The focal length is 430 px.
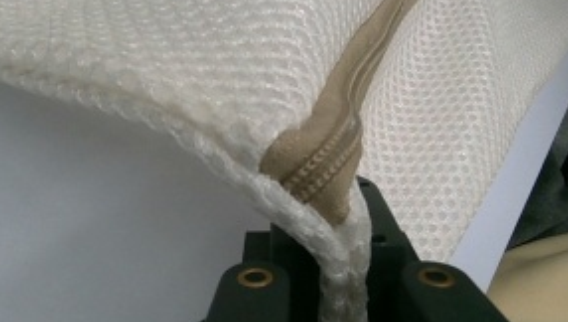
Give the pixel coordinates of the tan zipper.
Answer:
[336, 134]

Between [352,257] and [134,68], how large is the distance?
0.054 meters

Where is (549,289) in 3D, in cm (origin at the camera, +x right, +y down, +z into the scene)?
(13.3, 6.4, 21.4)

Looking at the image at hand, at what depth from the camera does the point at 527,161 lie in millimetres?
186

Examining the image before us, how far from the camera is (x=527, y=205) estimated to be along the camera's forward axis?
27.4 centimetres

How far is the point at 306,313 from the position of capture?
0.080m

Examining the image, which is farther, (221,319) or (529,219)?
(529,219)

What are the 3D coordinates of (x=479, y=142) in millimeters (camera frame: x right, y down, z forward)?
(63, -6, 141)

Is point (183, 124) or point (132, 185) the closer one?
point (183, 124)

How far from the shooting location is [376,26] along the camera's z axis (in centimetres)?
14.9

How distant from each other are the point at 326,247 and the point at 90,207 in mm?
67

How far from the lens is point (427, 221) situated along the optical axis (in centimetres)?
11.5

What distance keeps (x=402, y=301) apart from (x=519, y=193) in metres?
0.132

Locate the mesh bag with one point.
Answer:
[183,36]

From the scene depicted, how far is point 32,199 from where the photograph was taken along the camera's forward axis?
0.105 metres

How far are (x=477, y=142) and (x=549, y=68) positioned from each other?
100mm

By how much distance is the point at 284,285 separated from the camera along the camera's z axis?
68 mm

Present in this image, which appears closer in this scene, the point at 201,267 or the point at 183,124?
the point at 183,124

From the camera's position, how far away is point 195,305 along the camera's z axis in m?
0.109
